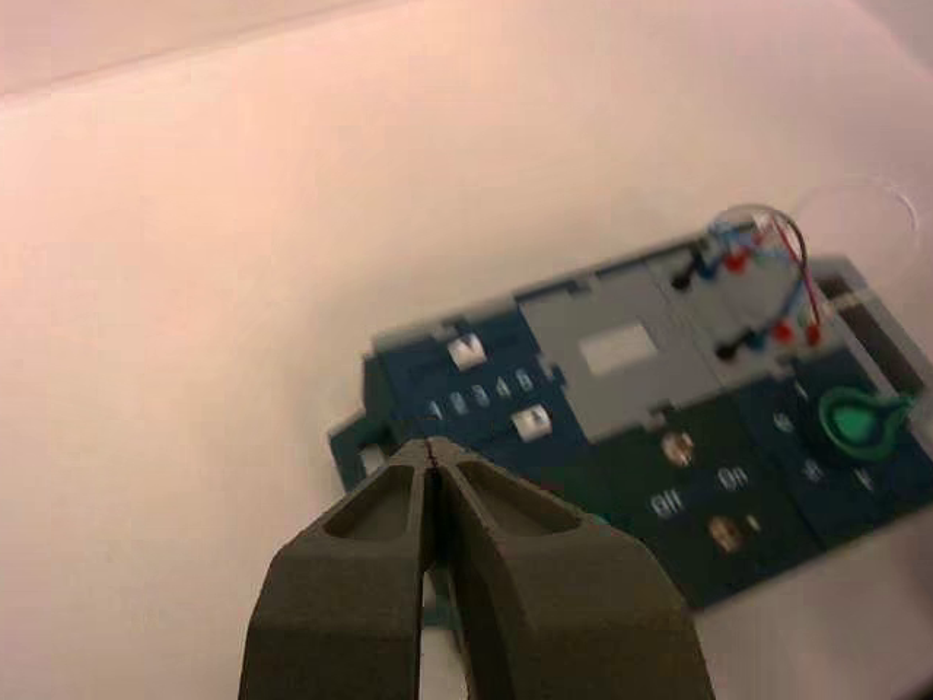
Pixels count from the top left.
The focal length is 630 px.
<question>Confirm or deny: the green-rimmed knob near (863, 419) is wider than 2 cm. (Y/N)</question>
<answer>Y</answer>
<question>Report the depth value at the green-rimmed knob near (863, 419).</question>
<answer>approximately 376 mm</answer>
